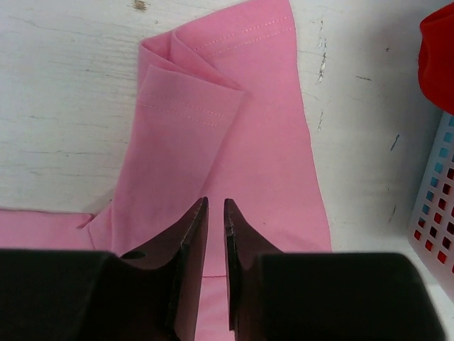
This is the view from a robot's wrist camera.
After mirroring the image top-to-bottom, is the red cloth at [435, 74] on the left or right side? -> right
Laying a cloth over one half of the frame, right or left, which half leaves the part of the red cloth at [435, 74] covered? -> right
